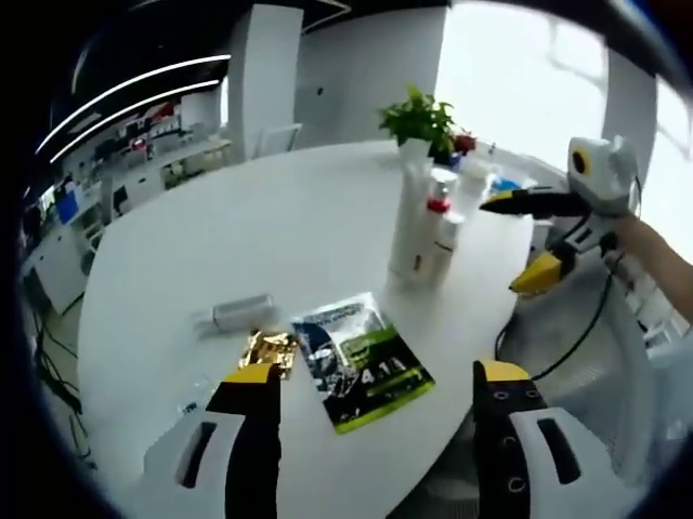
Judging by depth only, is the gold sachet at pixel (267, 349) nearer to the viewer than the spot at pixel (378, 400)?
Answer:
No.
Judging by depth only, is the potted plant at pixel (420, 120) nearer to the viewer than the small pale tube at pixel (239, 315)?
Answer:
No.
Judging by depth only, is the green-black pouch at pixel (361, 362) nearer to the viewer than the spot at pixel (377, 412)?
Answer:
No.
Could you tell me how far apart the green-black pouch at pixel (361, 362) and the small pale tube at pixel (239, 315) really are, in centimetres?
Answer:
15.7
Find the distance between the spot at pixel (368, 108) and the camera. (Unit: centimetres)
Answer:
229.9
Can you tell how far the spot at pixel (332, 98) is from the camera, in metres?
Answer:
2.406
